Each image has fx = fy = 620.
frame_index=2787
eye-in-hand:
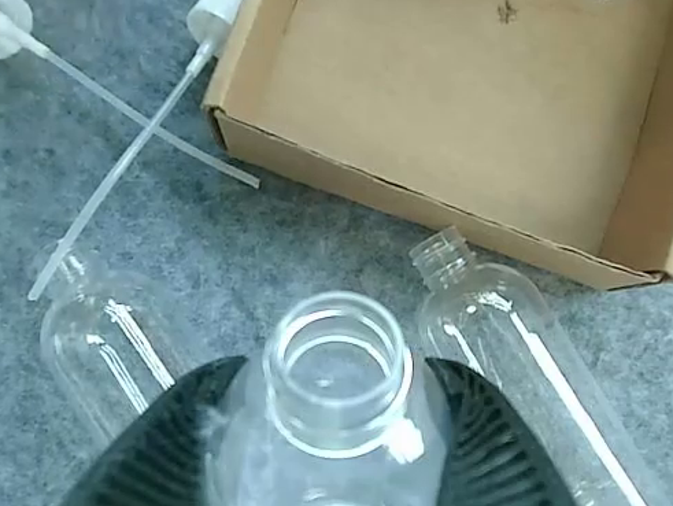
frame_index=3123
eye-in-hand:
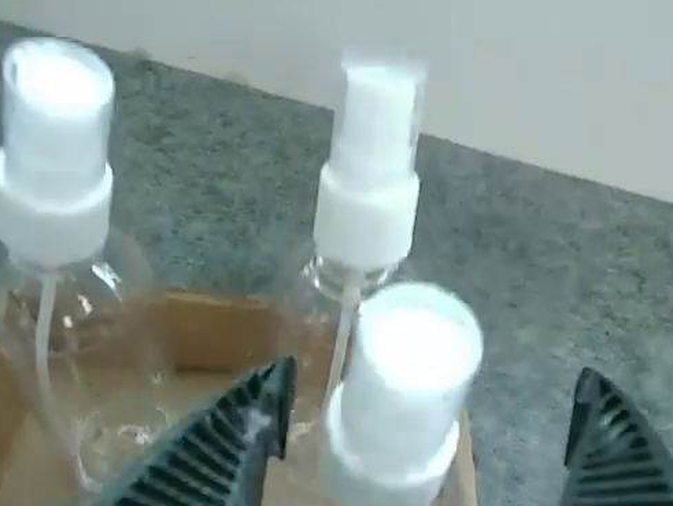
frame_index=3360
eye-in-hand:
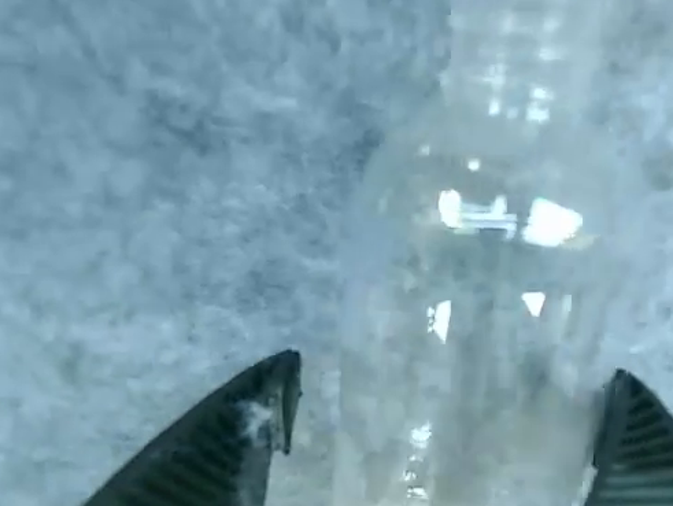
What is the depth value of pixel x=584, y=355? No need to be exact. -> The distance between the camera and pixel x=584, y=355 comes out to 120 millimeters.
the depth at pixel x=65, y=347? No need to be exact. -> The estimated depth of pixel x=65, y=347 from the camera is 127 millimeters.
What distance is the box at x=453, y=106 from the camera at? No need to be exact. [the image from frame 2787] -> Along the camera's viewing axis, the box at x=453, y=106 is 233 millimeters out.
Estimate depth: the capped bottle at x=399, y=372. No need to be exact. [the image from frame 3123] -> The distance between the camera and the capped bottle at x=399, y=372 comes out to 83 millimeters.
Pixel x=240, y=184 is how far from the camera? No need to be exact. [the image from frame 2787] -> The depth of pixel x=240, y=184 is 225 millimeters.
